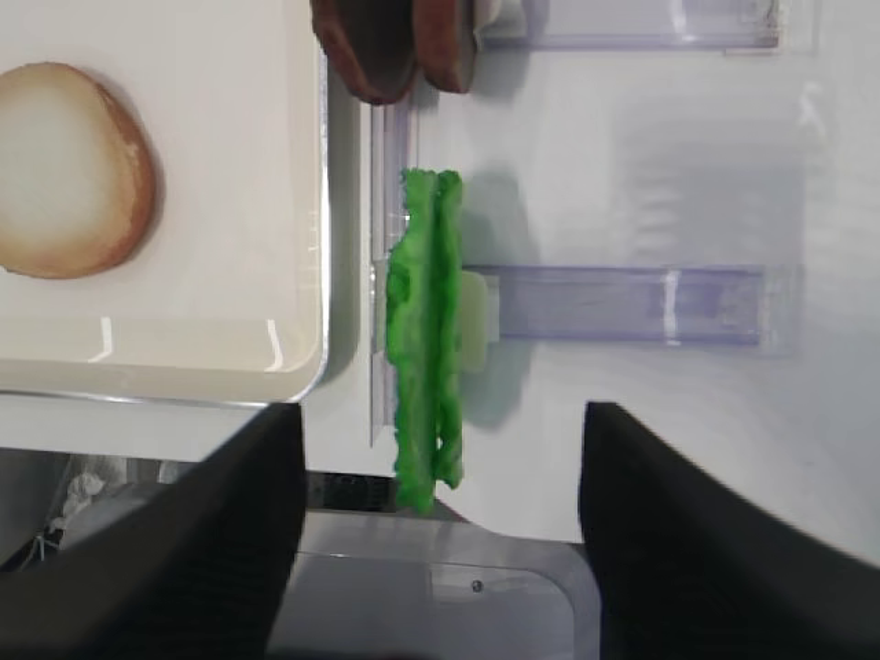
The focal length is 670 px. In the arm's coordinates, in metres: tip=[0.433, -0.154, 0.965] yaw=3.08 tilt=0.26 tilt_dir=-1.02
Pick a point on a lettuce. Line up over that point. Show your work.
Lettuce: pixel (425, 332)
Where the gripper would land: (496, 314)
Offset right in the image ≈ -0.015 m
Offset up in the image ≈ 0.006 m (measured in the arm's xy plane; from this camera angle, the point appears below the landing spot)
Image right, in the arm's axes = (cos(yaw), sin(yaw)) = (cos(3.08), sin(3.08)) = (-0.998, 0.062)
Image up, in the arm's axes = (-sin(yaw), cos(yaw)) = (-0.062, -0.998)
Move = offset right · image right + offset up · image up = -0.015 · (-0.998, 0.062) + 0.006 · (-0.062, -0.998) = (0.015, -0.007) m
Target = tip + move = (0.433, -0.154) + (0.015, -0.007) = (0.448, -0.161) m
Length of the move = √(0.015² + (-0.007)²) = 0.017 m
Lined up before moving (within 0.02 m)? 0.017 < 0.02, so yes
